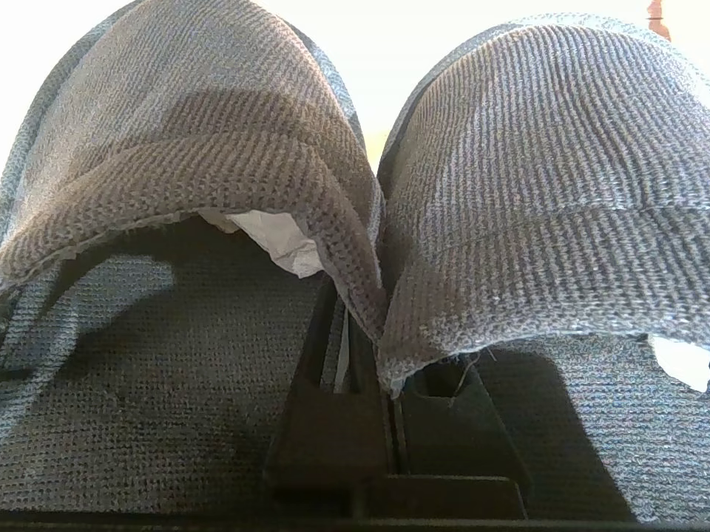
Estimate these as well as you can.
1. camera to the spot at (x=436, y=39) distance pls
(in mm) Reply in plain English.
About 412 mm.
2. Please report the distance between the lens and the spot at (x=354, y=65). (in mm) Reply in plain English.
Roughly 416 mm.
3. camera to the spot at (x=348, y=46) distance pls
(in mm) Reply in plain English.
Around 412 mm.
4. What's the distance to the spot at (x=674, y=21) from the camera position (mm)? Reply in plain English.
Close to 412 mm.
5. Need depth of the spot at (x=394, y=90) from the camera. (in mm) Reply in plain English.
The camera is 427 mm from the spot at (x=394, y=90).
